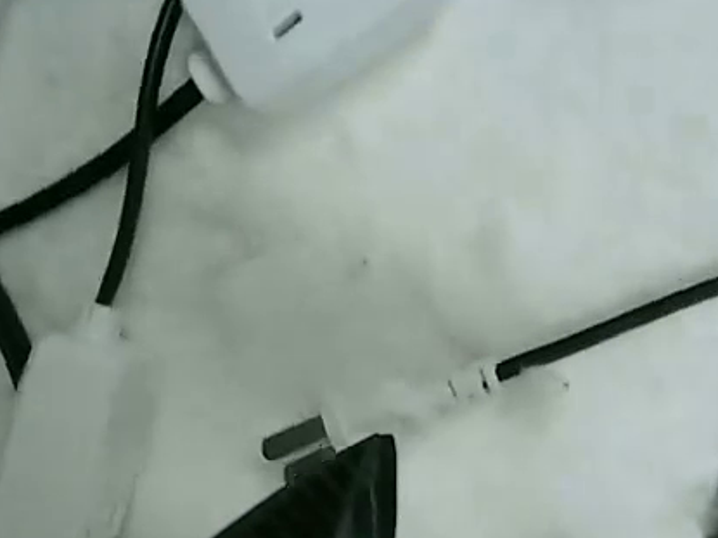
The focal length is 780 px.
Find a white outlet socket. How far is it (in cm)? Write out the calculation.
Location: (312, 0)
Edge pixels: (198, 29), (416, 29)
Span in the image = 416 - 198 = 218 px
Physical span ≈ 4.3 cm
Distance = focal length · physical span / span in the image = 780 · 4.3 / 218 = 15.4 cm
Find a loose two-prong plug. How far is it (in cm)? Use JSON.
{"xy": [416, 397], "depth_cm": 17.8}
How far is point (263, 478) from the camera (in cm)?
18.7
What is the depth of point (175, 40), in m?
0.17
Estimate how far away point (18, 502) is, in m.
0.16
